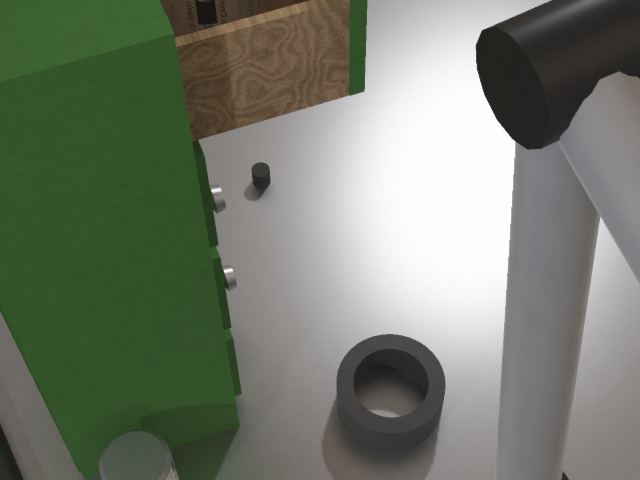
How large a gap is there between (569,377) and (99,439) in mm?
488

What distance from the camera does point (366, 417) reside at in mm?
1197

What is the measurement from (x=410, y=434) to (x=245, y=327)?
225 mm

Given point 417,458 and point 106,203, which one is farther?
point 417,458

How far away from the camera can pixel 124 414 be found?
1132 millimetres

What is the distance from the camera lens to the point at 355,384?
125.5cm

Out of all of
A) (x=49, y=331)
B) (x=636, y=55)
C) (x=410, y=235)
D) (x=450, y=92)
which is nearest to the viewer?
(x=636, y=55)

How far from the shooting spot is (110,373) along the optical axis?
1058mm

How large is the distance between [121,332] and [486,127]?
60.8cm

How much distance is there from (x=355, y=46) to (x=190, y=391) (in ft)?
1.410

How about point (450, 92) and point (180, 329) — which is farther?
point (450, 92)

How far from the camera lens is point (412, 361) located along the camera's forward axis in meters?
1.242

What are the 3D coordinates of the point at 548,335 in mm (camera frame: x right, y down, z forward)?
(157, 65, 827)

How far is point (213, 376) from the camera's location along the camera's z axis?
1133mm

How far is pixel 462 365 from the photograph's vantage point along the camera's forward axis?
1279 millimetres

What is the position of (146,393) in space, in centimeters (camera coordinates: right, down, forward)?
(-16.0, 14.1, 111.3)

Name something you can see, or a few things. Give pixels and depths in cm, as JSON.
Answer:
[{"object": "cylinder", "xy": [261, 175], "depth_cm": 138.3}]

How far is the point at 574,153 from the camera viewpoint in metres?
0.653
